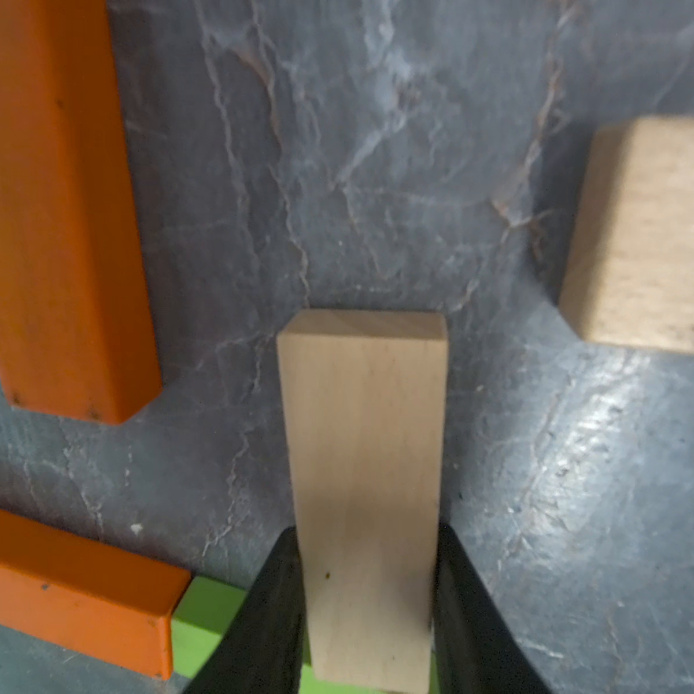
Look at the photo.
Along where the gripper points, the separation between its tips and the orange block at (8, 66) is 1.0 cm.
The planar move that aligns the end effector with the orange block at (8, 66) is 5.9 cm to the left and 9.6 cm up.
